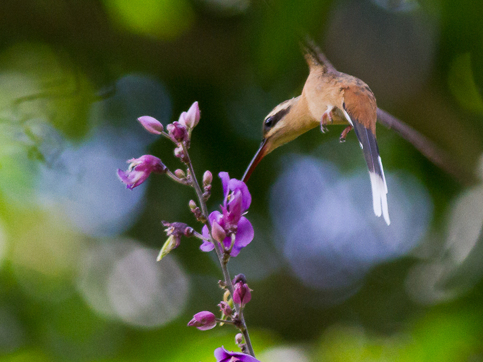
Depth to the plant stem @ (223, 268), please. (Unit: millimeters) -> I'd estimate 331 mm.
Are the camera and the hummingbird separated by more than 200 mm? -> yes
So how far away from us is the spot at pixel (297, 118) in this picture in millimeters? -> That's 409 mm.
